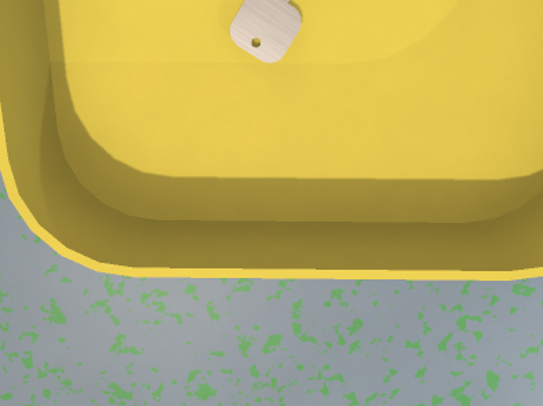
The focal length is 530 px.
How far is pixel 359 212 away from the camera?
25.3 cm

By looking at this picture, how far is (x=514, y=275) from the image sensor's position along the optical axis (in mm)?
211

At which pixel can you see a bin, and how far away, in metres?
(397, 79), 0.232 metres

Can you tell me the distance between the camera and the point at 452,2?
8.69 inches

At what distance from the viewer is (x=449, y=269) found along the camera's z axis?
0.211 metres

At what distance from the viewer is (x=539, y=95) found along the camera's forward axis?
0.235 m

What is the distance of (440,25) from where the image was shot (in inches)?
8.82

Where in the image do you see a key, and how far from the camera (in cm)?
[273, 11], 21.7 cm

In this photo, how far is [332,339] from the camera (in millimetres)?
281

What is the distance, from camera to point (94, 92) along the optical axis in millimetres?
232
